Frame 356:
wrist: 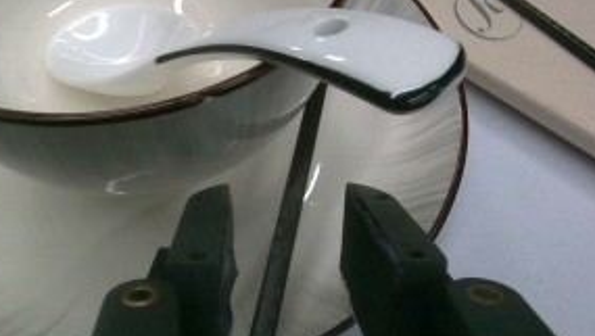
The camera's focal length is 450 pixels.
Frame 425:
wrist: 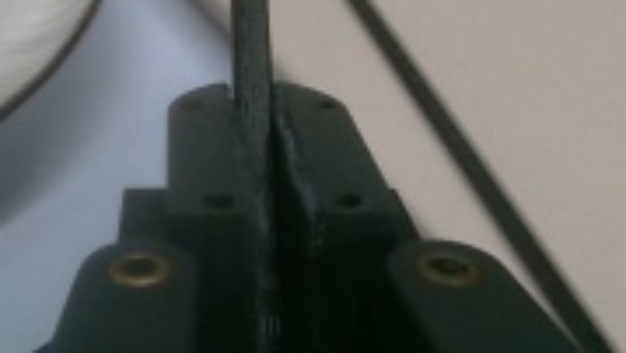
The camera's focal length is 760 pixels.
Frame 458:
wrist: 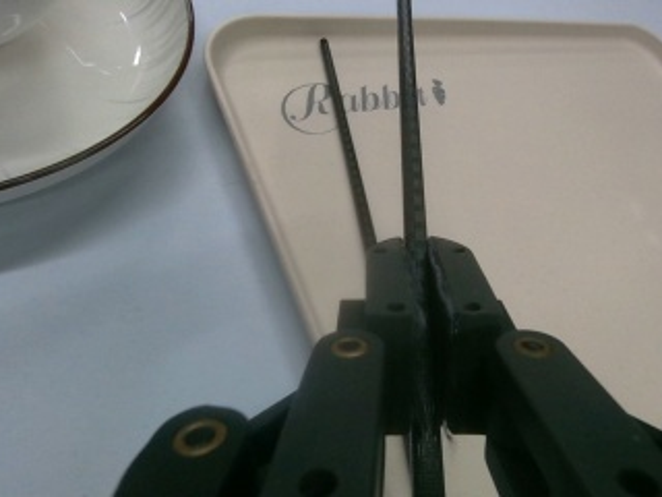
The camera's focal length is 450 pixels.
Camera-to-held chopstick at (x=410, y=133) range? 130 millimetres
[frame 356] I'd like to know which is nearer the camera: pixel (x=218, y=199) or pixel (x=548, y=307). pixel (x=218, y=199)
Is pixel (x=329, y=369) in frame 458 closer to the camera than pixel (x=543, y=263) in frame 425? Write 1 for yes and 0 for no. 1
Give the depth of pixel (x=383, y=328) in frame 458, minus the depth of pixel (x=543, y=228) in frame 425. -140 millimetres
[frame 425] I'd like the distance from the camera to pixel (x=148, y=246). 75 millimetres
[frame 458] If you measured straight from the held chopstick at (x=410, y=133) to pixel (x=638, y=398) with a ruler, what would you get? 164 millimetres
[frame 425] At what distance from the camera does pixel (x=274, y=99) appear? 106 millimetres
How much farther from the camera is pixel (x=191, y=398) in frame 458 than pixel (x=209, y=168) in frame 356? 56 millimetres
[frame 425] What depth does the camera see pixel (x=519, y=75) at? 243 millimetres
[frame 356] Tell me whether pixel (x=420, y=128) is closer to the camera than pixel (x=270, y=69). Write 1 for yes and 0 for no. 0
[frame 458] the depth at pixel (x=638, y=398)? 189 millimetres
